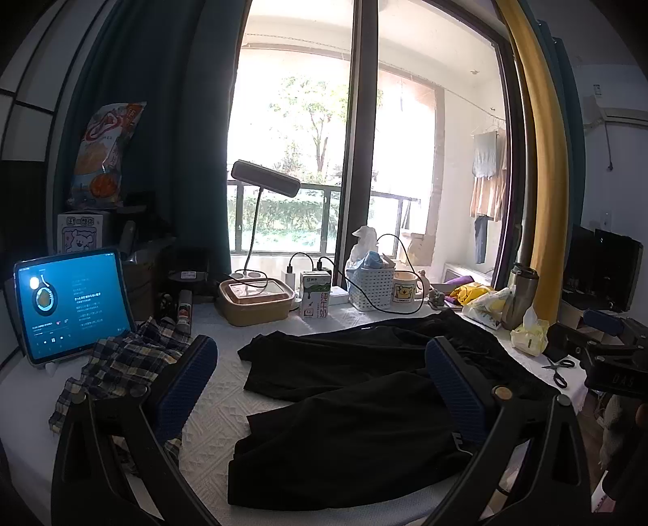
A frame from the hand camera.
the camera and the point at (404,139) more than 450 cm apart? Reply YES or NO.
NO
From where this photo was taken, how far away is the point at (436,277)? No need to be exact.
Approx. 245 cm
Could you estimate how far the point at (273,450) is from the camera? No need to be exact.
Approx. 20 cm
what's the real distance the point at (404,139) to the point at (393,151)
No need to be exact.
Approx. 17 cm
I need the actual distance from the point at (388,136) to the point at (135,346), not the on-screen one. No need to be exact.
Approx. 238 cm
Distance of the point at (399,149) from the lens? No need to be exact.
Approx. 207 cm
